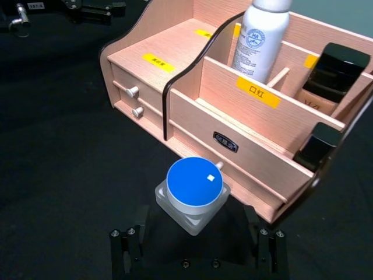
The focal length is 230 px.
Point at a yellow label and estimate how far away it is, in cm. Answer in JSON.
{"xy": [257, 92], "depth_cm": 23.9}
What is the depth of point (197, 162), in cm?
23.1
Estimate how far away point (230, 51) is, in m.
0.30
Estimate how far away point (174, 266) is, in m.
0.10
